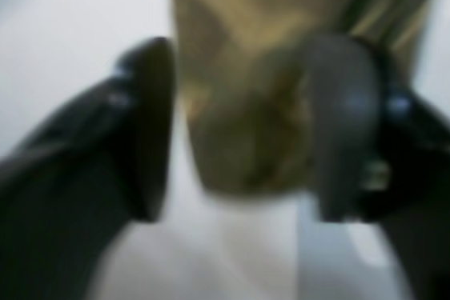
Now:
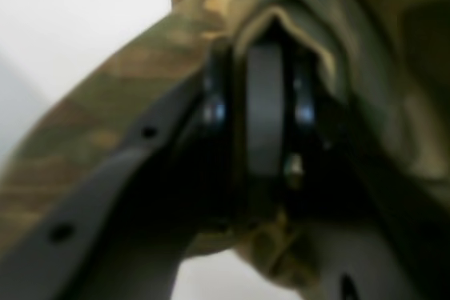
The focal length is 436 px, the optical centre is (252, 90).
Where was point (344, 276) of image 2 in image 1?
on the gripper
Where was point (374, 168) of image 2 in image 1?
on the gripper
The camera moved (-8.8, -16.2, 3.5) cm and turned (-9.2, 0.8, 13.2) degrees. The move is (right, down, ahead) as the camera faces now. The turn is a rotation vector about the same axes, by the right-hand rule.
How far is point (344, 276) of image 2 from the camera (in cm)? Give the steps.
Match in image 1: it moves with the camera, so can't triangulate
Depth by eye ≈ 7.8 cm
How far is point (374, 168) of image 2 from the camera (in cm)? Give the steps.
Match in image 1: it moves with the camera, so can't triangulate
Depth by eye ≈ 7.5 cm
